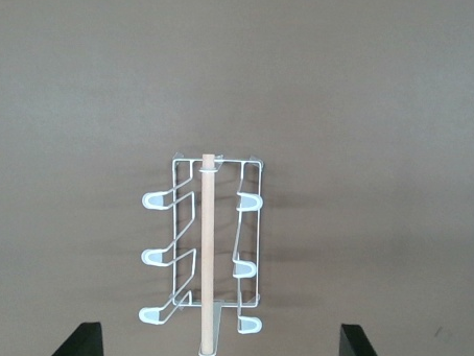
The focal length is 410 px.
Relative to the jaws, the side-to-side position of the cup holder at [245, 268] is 0.9 cm to the right.
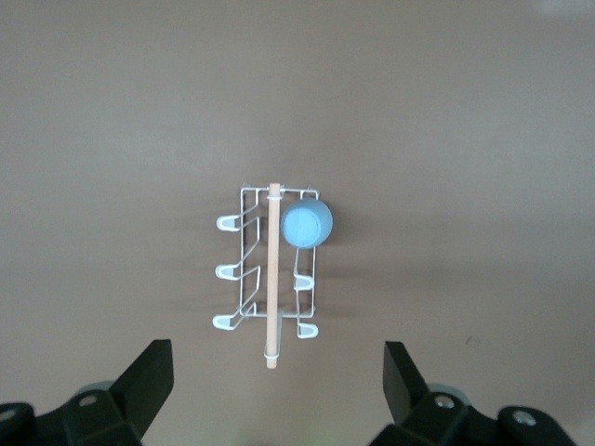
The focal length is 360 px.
Relative to the jaws, the side-to-side position of the light-blue cup at [307, 225] is 1.9 cm to the right.
